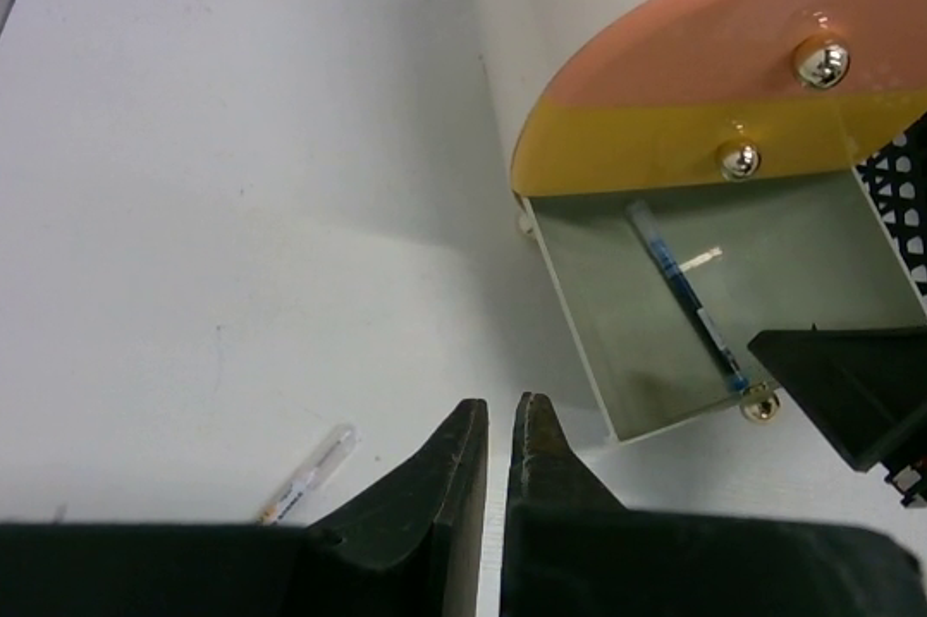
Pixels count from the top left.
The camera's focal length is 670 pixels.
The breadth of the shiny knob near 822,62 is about 2 centimeters.
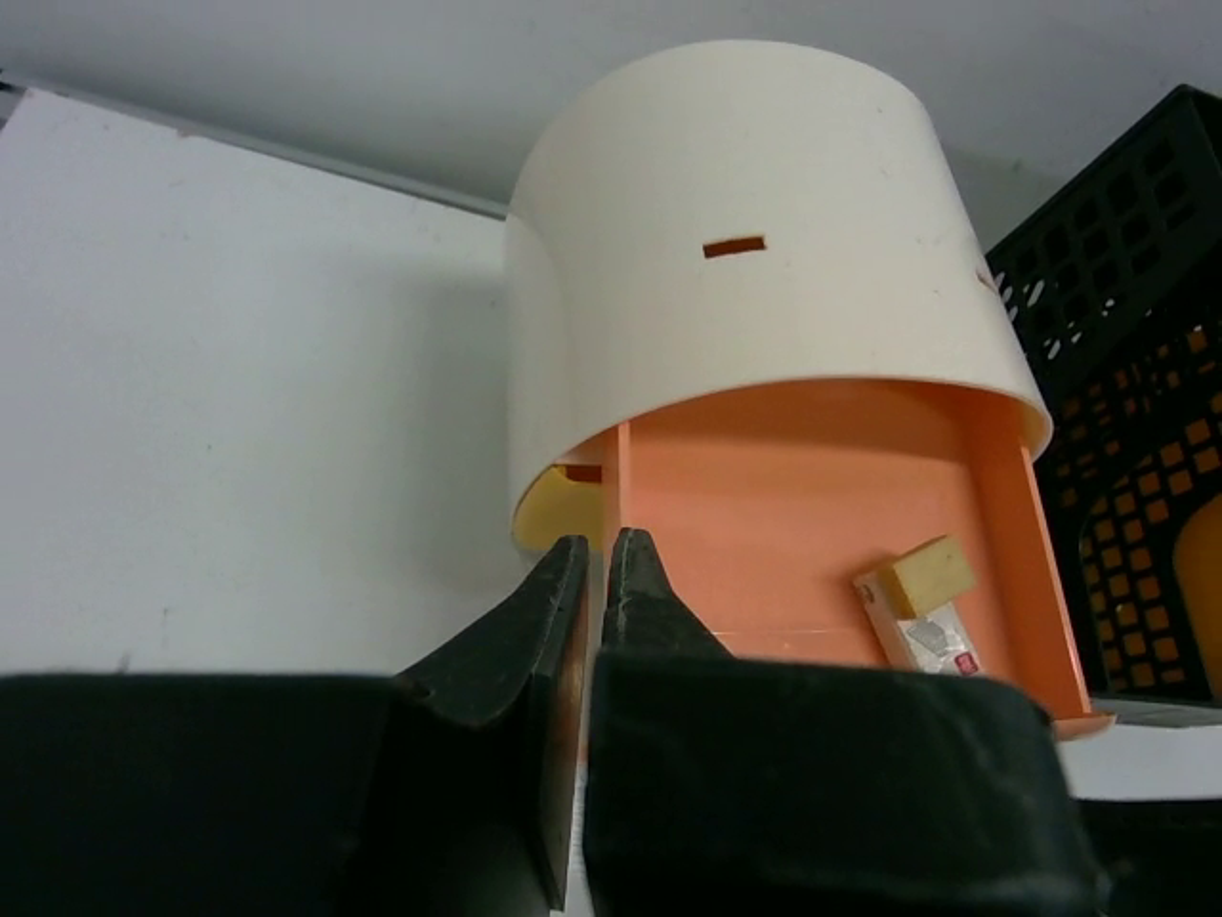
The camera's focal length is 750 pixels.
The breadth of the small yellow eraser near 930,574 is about 2 centimeters.
